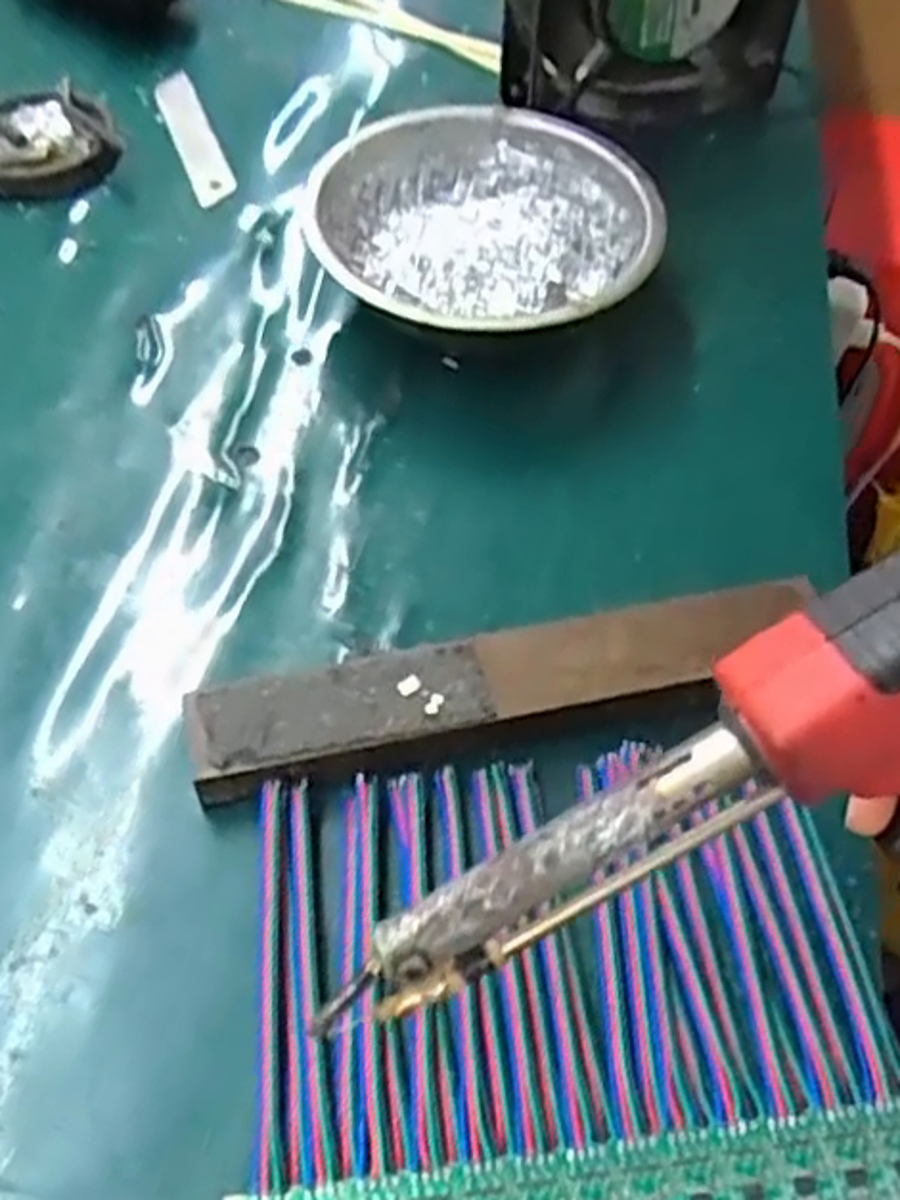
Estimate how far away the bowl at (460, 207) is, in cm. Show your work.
Endpoints: (300, 214), (666, 214)
Actual size ≈ 13.8 cm
Apparent size = 666 - 300 = 366 px
Focal length ≈ 1140 px
Distance from the camera = focal length × actual size / apparent size = 1140 × 13.8 / 366 = 43.0 cm
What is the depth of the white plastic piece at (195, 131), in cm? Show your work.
Endpoints: (166, 77), (222, 201)
Actual size ≈ 6.2 cm
Apparent size = √((222 - 166)² + (201 - 77)²) = 136 px
Distance from the camera = focal length × actual size / apparent size = 1140 × 6.2 / 136 = 52.0 cm
